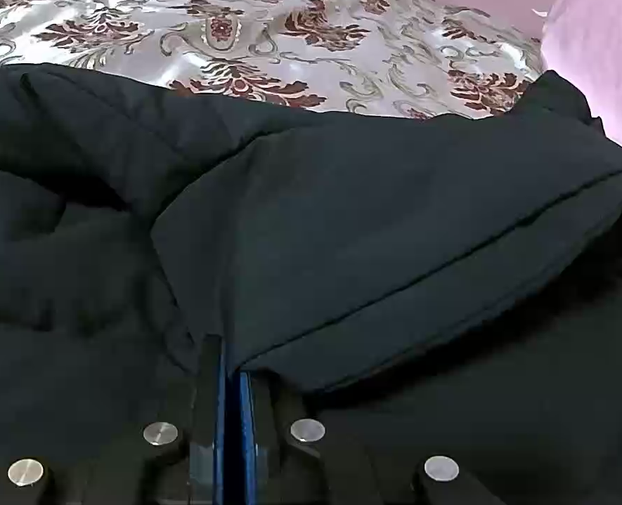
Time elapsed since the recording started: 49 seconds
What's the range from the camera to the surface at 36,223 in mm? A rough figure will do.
about 141 mm
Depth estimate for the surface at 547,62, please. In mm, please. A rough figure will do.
about 654 mm
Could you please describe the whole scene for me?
A large dark fabric item with visible seams, which looks like a garment, fills most of the view. Behind it is a shiny, pale cloth with a dark red floral pattern, and something pink is at the top right. Black gripper parts with blue inner edges and round silver fasteners show at the bottom.
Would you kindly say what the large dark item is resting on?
The dark fabric item is lying on a shiny, pale fabric with a floral pattern.
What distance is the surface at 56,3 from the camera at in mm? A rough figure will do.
about 518 mm
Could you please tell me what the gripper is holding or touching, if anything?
Apparently some dark fabric
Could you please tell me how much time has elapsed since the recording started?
49 seconds have elapsed since the recording started.
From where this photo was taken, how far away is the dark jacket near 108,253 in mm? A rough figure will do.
about 139 mm
